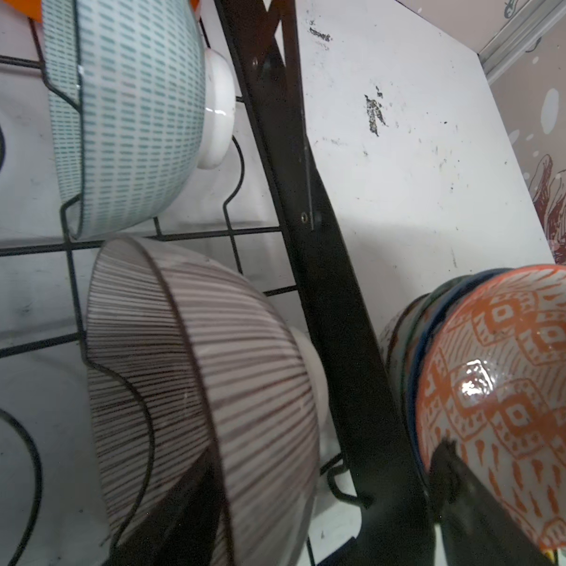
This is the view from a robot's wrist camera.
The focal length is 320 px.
Q1. Which is farther from the tips of the gripper's fingers, the dish rack at 383,453 or the red patterned bowl at 540,386?
A1. red patterned bowl

Q2. If the robot picked up the grey striped bowl at 191,335 and carried it over to the dish rack at 383,453, would it move up or down in the image?
A2. down

Q3. Is the red patterned bowl at 540,386 supposed to come closer to the camera or go farther from the camera to get to the grey striped bowl at 191,335?
A3. closer

Q4. Quick check: is the grey striped bowl at 191,335 on the right side of the gripper?
A4. no

